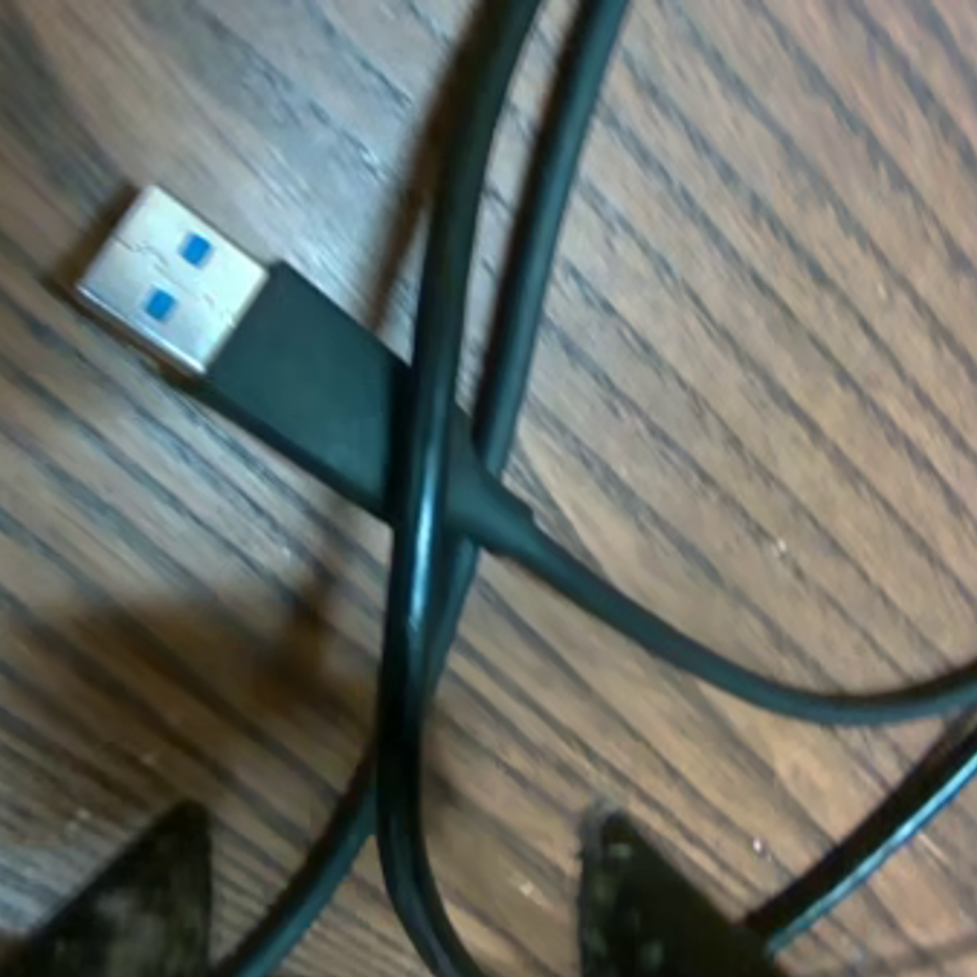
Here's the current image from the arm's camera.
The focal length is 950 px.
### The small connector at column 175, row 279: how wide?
Roughly 1.3 centimetres

